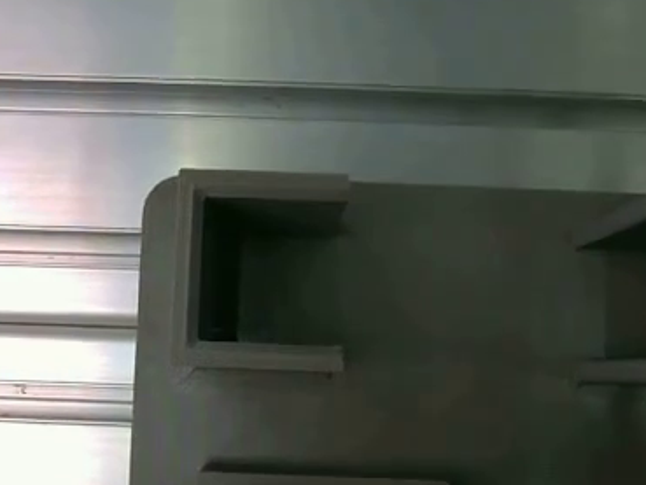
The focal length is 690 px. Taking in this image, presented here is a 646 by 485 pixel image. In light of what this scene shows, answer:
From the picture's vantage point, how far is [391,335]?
6.74 inches

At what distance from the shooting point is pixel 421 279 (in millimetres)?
174

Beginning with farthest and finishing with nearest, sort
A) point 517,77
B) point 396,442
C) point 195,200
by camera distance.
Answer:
point 517,77 → point 396,442 → point 195,200

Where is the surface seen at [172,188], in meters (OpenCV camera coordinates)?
(-0.038, -0.013, 0.175)

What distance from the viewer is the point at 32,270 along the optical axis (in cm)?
17.5

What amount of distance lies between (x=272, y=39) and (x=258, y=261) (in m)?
0.060

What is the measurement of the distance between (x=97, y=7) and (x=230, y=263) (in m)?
0.081

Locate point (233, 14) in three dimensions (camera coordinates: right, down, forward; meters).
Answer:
(-0.024, -0.060, 0.189)

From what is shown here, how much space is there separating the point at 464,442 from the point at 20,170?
5.23 inches

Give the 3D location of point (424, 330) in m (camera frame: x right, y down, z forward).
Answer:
(0.025, 0.022, 0.172)

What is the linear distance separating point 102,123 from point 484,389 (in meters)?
0.119

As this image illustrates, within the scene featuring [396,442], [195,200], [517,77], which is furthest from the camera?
[517,77]

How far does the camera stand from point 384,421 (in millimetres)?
167

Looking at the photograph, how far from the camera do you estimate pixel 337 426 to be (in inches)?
6.55

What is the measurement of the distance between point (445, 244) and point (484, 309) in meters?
0.019

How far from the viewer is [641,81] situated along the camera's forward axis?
7.58 inches

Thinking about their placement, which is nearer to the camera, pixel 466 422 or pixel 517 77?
pixel 466 422

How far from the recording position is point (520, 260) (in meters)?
0.176

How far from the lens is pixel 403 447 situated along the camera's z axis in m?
0.167

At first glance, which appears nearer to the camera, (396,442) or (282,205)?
(282,205)

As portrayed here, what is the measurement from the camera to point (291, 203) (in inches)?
5.61

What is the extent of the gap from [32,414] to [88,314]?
30 mm

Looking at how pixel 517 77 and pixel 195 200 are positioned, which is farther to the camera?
pixel 517 77
